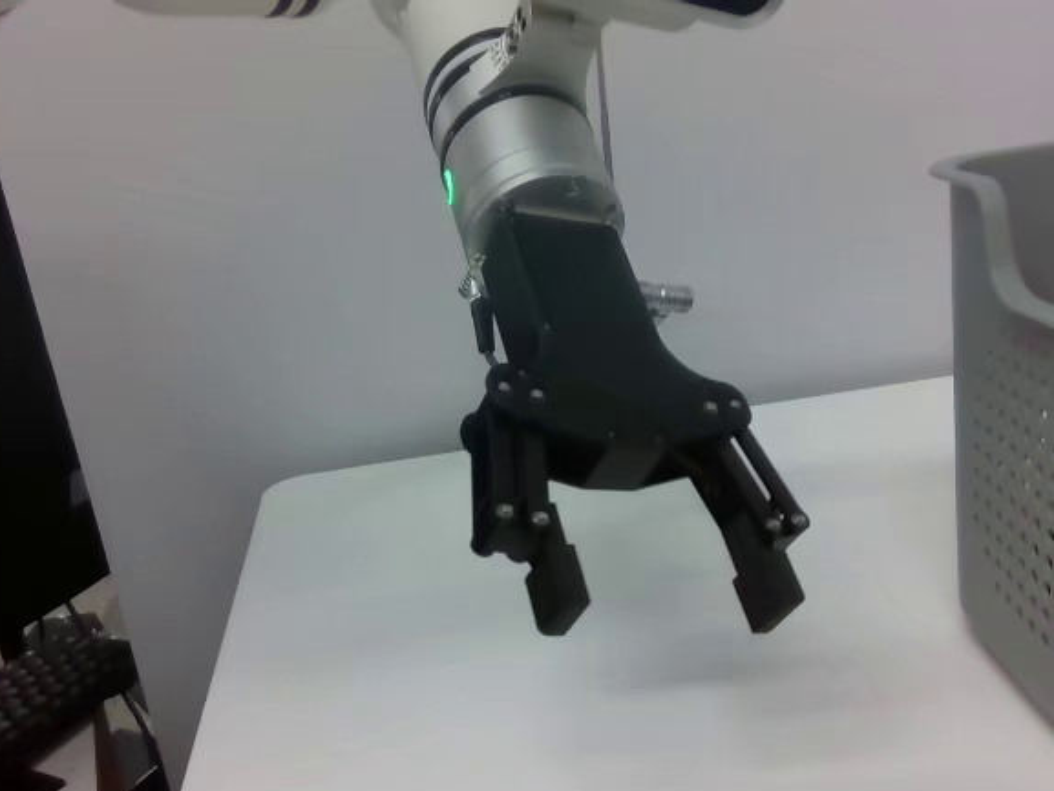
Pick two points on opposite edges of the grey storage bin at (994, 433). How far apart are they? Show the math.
Actual size ~ 19.8 cm
Edges: (993, 154), (993, 653)
Apparent size = 653 - 154 = 499 px
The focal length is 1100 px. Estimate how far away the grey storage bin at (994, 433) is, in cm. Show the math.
Distance = focal length * actual size / apparent size = 1100 * 19.8 / 499 = 43.6 cm
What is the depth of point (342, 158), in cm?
73.6
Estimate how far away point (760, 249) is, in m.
0.773
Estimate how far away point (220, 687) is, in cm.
52.4
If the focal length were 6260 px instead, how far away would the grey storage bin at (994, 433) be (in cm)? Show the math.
Distance = focal length * actual size / apparent size = 6260 * 19.8 / 499 = 248.4 cm
